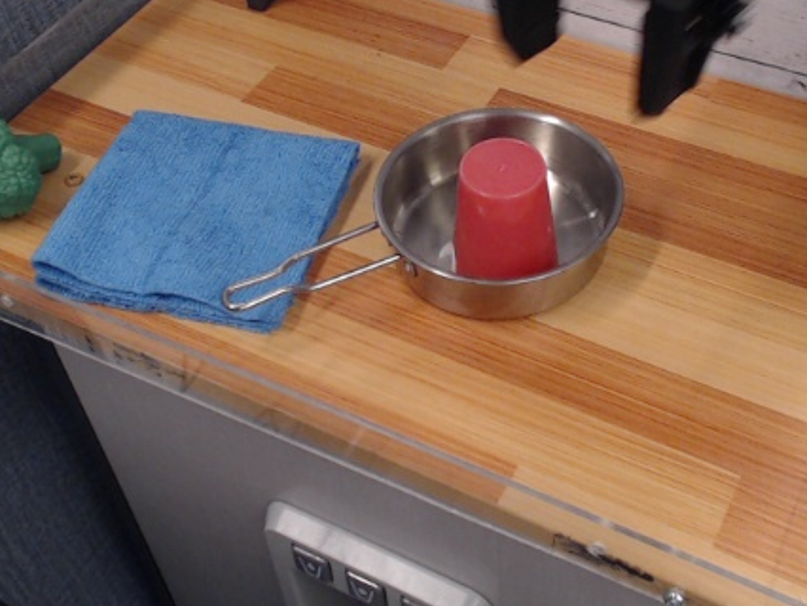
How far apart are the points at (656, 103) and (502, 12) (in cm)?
6.5
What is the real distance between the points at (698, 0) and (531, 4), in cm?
7.3
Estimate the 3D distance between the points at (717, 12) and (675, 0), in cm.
1.4
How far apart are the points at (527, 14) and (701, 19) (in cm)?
7.2
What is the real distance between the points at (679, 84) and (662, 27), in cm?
3.7
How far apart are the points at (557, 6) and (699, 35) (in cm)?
7.2
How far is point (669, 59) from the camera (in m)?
0.362
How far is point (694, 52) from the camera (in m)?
0.385
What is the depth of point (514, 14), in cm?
39.9
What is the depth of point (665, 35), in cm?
35.7
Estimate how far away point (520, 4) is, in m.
0.398
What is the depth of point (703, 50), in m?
0.382
